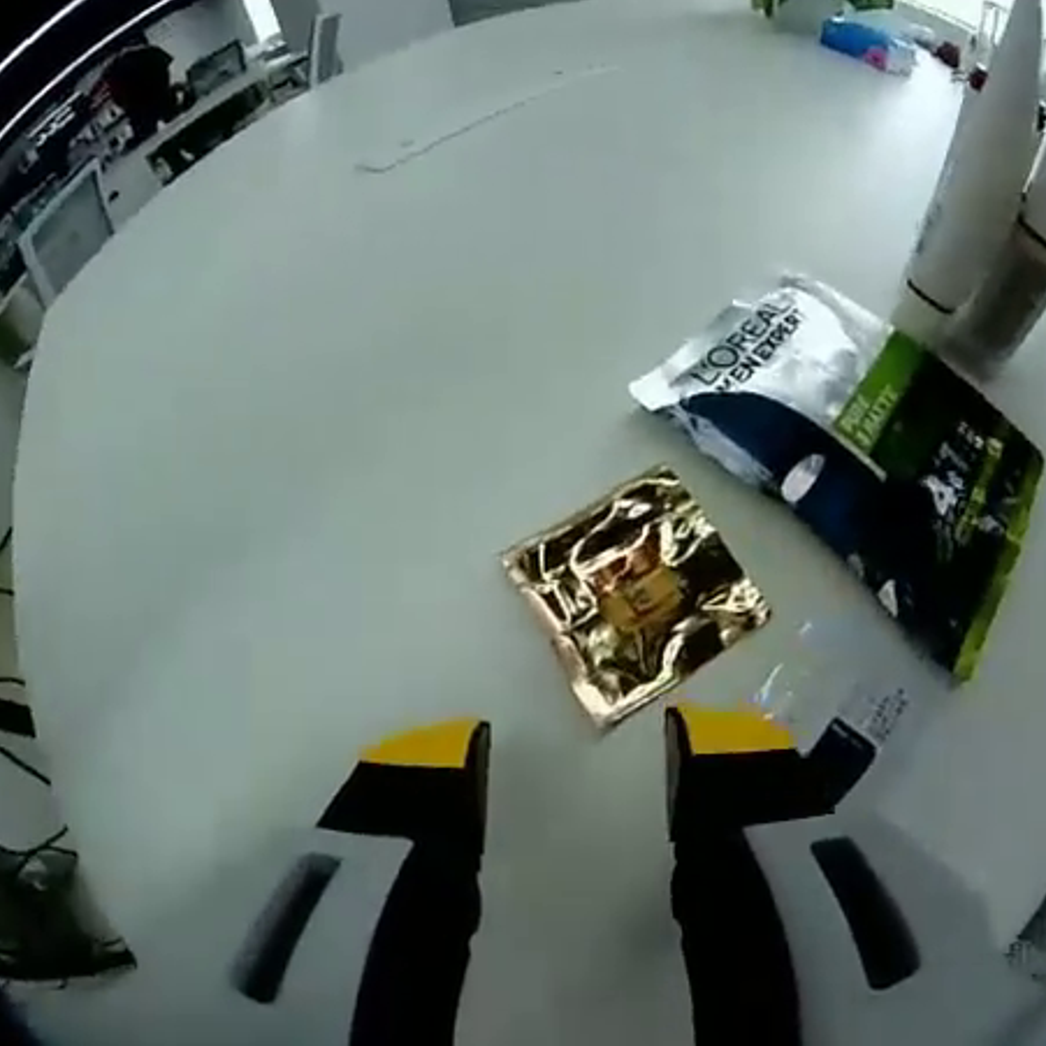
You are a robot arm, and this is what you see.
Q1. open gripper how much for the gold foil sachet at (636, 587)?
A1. Looks like 6.3 centimetres.

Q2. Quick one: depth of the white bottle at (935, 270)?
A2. The camera is 13.4 centimetres from the white bottle at (935, 270).

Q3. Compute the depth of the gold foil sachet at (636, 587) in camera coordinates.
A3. Roughly 15.0 centimetres from the viewpoint.

